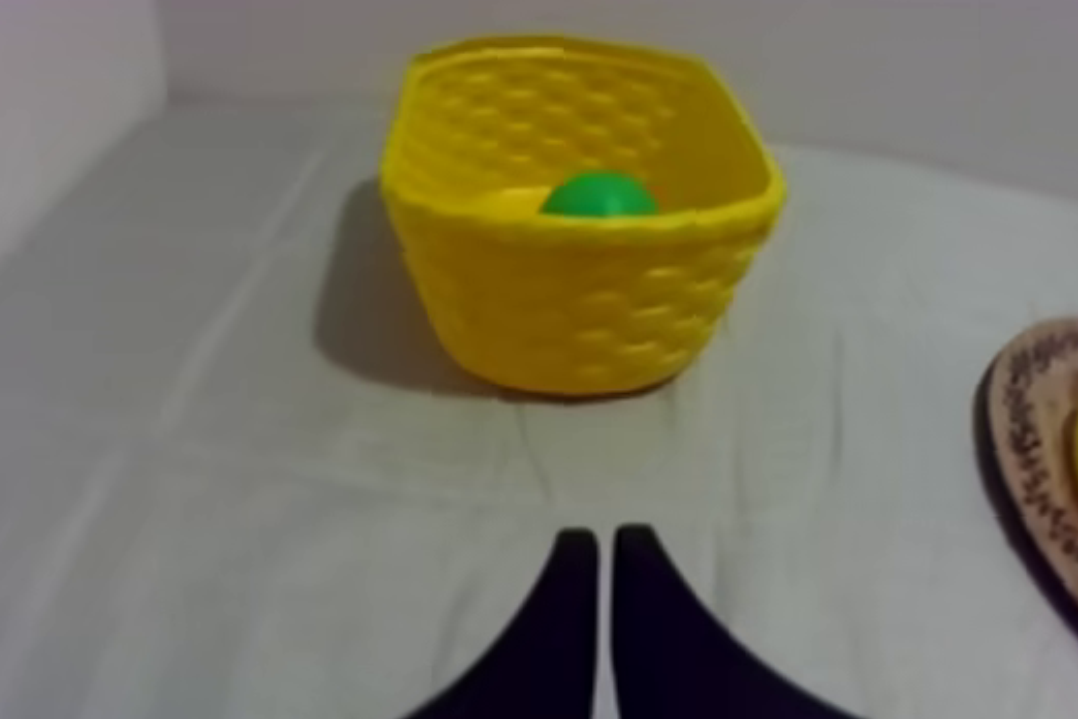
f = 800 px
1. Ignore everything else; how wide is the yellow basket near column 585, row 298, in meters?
approximately 0.176 meters
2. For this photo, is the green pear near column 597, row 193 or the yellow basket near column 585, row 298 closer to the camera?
the yellow basket
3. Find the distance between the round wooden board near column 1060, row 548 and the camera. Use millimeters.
approximately 349 millimeters
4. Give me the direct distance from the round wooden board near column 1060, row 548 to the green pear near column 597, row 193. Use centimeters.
approximately 31.2 centimeters
